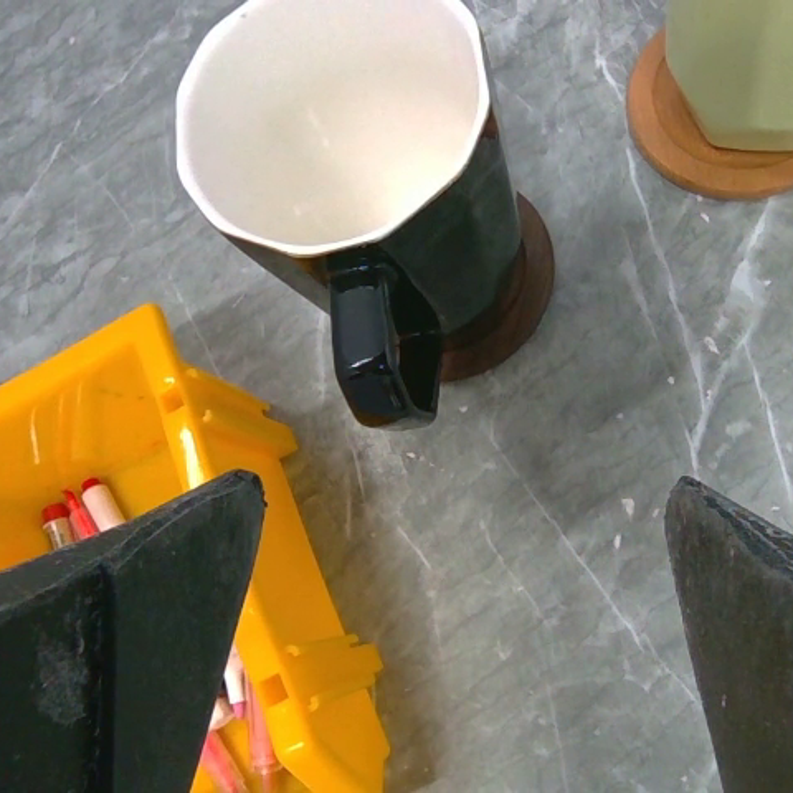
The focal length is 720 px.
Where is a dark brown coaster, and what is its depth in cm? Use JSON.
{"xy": [498, 334], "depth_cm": 27.1}
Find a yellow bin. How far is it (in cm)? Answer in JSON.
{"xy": [113, 413], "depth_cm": 25.0}
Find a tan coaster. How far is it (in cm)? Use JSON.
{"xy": [716, 172], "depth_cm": 27.3}
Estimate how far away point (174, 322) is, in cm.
30.9
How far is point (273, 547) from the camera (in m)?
0.237
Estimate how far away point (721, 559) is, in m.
0.114
